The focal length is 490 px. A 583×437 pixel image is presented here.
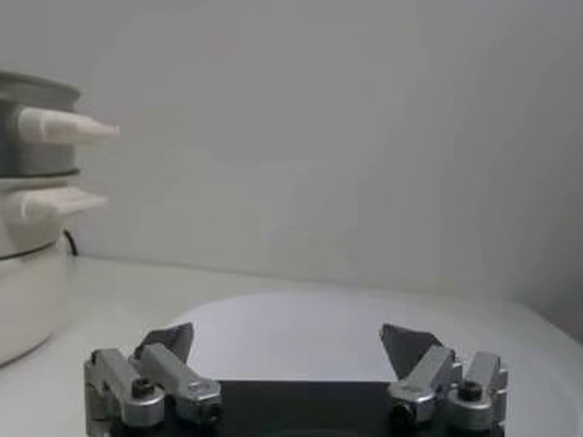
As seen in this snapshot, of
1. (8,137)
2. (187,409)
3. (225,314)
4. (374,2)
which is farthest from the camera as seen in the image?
(374,2)

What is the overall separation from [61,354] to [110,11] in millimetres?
490

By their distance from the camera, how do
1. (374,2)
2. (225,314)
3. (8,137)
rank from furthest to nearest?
(374,2) → (225,314) → (8,137)

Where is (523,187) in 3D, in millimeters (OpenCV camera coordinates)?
(316, -42, 689)

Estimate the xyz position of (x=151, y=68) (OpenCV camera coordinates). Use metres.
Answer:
(-0.198, -0.211, 0.684)

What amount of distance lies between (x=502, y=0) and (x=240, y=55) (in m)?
0.350

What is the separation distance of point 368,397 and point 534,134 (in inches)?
24.49

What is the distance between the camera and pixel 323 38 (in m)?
0.668

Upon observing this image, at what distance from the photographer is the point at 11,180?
336 mm

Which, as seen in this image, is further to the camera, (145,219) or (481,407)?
(145,219)

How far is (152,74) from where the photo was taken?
68.5 cm

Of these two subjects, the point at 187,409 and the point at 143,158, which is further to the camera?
the point at 143,158

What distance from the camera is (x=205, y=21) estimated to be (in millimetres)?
671

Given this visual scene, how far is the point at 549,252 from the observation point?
70.1 cm

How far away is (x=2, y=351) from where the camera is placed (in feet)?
1.161

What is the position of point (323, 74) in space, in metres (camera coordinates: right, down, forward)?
(0.042, -0.196, 0.676)

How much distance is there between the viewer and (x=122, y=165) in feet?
2.321

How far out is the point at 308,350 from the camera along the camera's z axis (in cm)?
46.0

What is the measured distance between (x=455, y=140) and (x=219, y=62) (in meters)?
0.342

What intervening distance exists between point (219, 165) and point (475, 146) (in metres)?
0.354

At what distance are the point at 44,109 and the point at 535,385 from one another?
424mm

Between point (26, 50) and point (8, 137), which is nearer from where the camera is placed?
point (8, 137)

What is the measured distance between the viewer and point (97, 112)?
69.7cm
